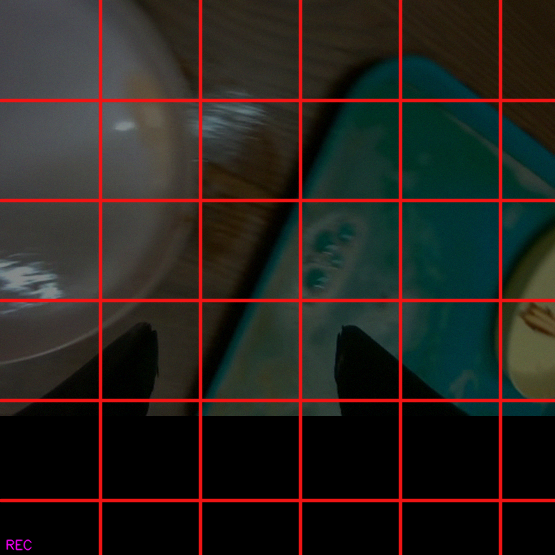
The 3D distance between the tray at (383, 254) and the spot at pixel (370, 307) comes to 4.1 cm.
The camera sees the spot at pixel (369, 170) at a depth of 24.2 cm.
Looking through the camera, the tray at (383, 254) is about 26.7 cm away.
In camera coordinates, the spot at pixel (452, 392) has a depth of 34.8 cm.
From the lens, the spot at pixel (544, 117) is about 30.7 cm away.
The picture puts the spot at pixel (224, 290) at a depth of 22.9 cm.
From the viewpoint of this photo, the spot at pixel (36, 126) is 16.2 cm away.
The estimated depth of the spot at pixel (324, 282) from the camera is 25.2 cm.
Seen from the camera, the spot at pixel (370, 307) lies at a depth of 27.6 cm.
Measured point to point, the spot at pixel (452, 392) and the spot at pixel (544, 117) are 24.4 cm apart.
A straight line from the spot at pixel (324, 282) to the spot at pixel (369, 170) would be 7.8 cm long.
